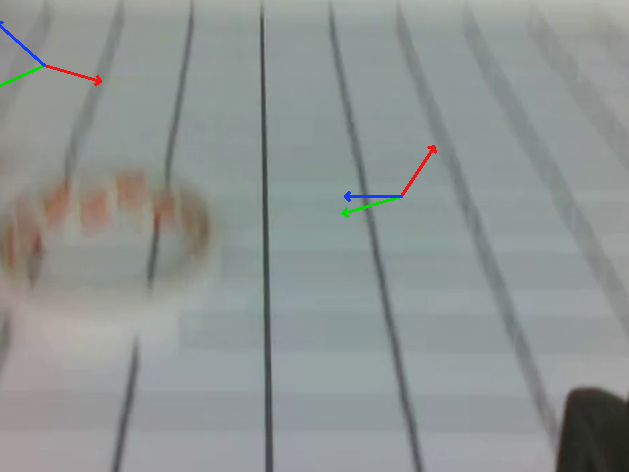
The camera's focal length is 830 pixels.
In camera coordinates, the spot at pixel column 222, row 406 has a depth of 29.1 cm.
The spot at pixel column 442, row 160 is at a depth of 44.1 cm.
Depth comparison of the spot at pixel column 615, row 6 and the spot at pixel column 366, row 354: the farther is the spot at pixel column 615, row 6.
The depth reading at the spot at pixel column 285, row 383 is 30.3 cm.
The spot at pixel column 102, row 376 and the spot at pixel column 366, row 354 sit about 9.8 cm from each other.
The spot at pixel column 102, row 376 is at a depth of 29.7 cm.
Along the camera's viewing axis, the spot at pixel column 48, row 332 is 30.9 cm out.
